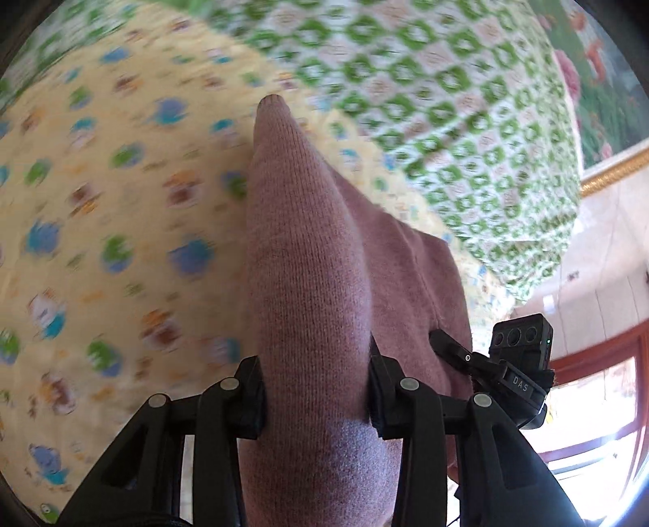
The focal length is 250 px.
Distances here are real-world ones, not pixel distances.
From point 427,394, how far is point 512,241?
67.8 centimetres

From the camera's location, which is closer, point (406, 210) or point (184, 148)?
point (184, 148)

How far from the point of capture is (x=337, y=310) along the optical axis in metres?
0.090

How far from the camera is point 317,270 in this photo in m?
0.093

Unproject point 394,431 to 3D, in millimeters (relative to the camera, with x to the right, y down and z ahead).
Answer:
(23, 51, 64)

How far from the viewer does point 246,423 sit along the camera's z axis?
0.062 m

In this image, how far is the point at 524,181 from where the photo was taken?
0.359 m

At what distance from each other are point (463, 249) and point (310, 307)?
596 millimetres

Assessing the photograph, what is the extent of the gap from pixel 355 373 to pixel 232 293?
5.34 inches

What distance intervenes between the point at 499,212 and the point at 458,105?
291 mm

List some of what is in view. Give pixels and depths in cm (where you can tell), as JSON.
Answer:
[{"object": "yellow bear-print bedsheet", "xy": [102, 211]}, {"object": "mauve knitted garment", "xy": [308, 284], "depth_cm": 9.0}, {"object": "green-and-white checked quilt", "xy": [446, 93]}, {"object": "red-framed window", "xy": [600, 397]}]

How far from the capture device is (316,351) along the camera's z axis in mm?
83

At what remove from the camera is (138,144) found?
0.148 meters

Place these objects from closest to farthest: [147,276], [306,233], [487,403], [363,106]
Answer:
[487,403] → [306,233] → [147,276] → [363,106]

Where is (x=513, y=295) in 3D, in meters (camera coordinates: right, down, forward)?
(0.750, 0.095, 0.754)

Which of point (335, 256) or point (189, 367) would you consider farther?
point (189, 367)

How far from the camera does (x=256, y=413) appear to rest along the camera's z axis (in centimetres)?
6.6

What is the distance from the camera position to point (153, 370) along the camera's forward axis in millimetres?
135
